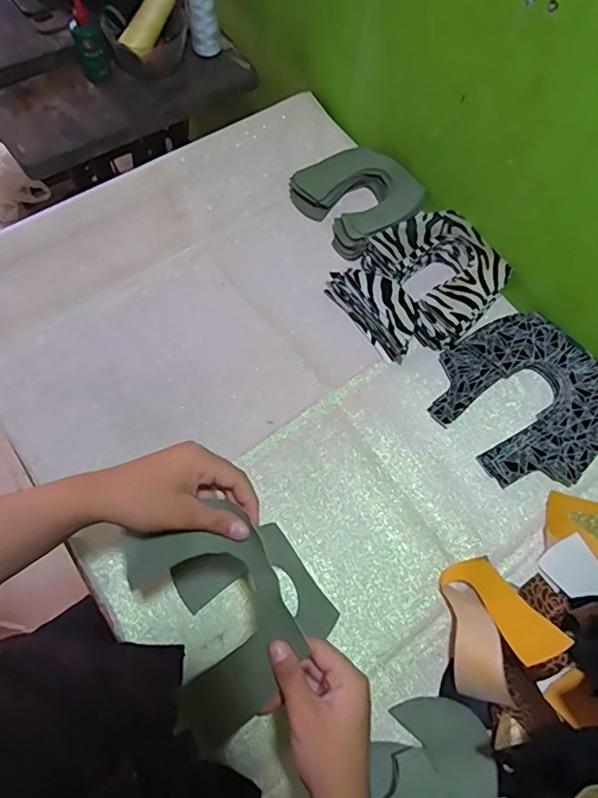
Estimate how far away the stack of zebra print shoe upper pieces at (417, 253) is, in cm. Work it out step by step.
Edges: (388, 228), (468, 333)
Actual span ≈ 16.6 cm
Span in the image = sqrt((468 - 388)^2 + (333 - 228)^2) = 132 px
Focal length ≈ 530 px
Distance from the camera = focal length * actual span / span in the image = 530 * 16.6 / 132 = 66.7 cm
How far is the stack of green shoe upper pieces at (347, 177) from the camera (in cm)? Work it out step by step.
Edges: (333, 248), (419, 182)
Actual span ≈ 14.8 cm
Span in the image = sqrt((419 - 333)^2 + (248 - 182)^2) = 108 px
Distance from the camera = focal length * actual span / span in the image = 530 * 14.8 / 108 = 72.6 cm
